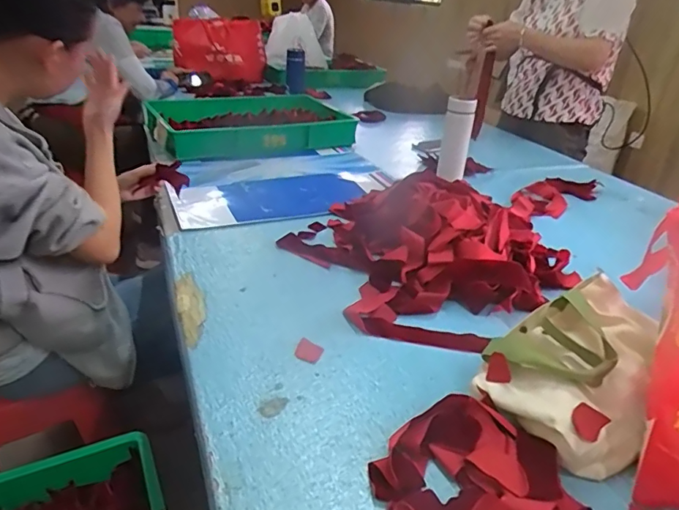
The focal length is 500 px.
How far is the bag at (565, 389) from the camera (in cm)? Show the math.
Opposite edges: (491, 339), (630, 464)
True span ≈ 21.5 cm
Span in the image = √((630 - 491)² + (464 - 339)²) = 187 px
Distance = focal length × true span / span in the image = 500 × 21.5 / 187 = 57.5 cm
